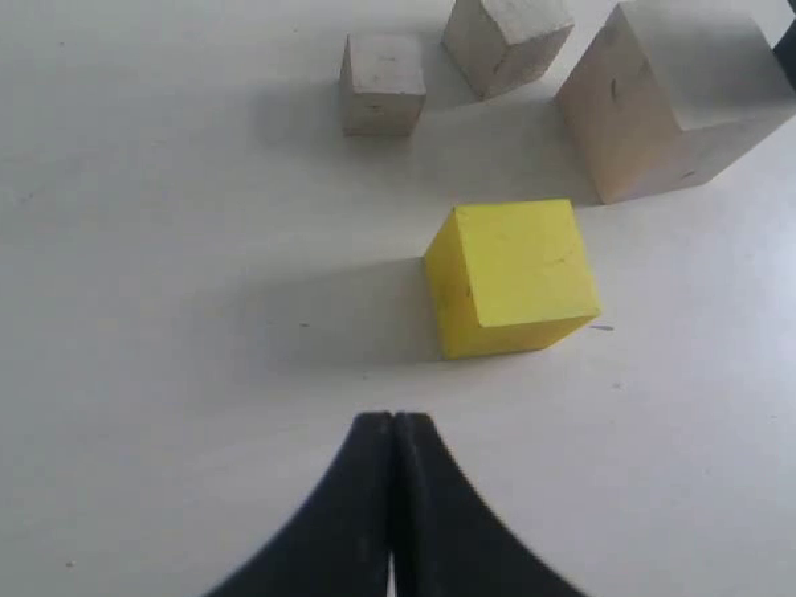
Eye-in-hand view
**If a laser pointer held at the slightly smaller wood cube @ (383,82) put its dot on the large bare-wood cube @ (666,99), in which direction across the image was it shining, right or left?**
right

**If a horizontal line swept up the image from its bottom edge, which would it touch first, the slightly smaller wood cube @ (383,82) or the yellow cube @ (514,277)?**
the yellow cube

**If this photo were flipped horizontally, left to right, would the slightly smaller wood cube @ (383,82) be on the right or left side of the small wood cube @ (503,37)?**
right

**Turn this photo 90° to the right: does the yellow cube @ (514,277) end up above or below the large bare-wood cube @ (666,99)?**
above

